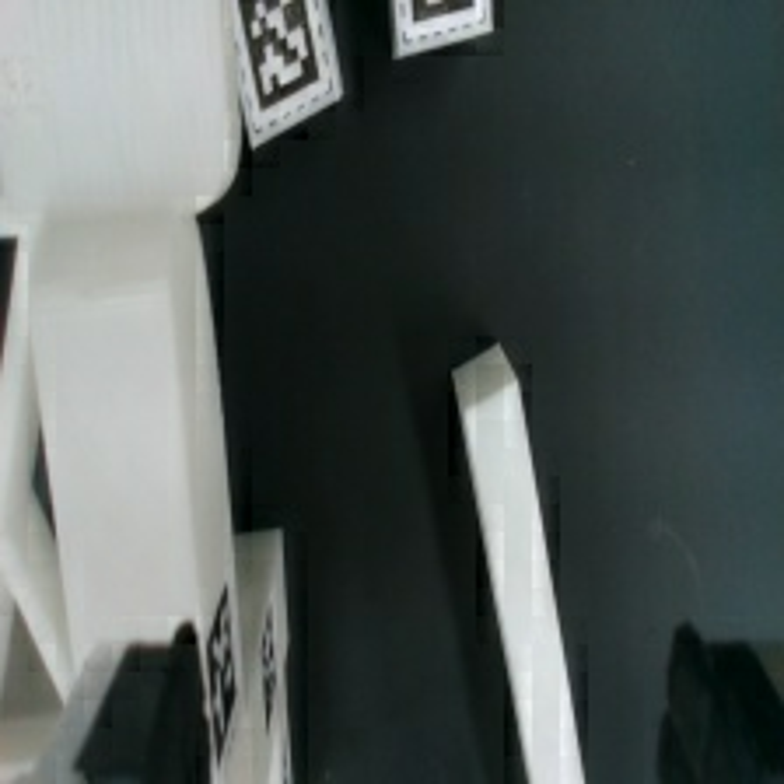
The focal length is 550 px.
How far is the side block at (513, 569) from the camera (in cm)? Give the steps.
Actual size ≈ 2.1 cm
Opposite edges: (493, 573), (548, 563)
Apparent size = √((548 − 493)² + (573 − 563)²) = 56 px
Distance from the camera = focal length × actual size ÷ apparent size = 550 × 2.1 ÷ 56 = 20.6 cm
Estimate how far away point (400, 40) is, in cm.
17.4
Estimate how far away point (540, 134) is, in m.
0.212
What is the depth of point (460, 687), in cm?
25.0
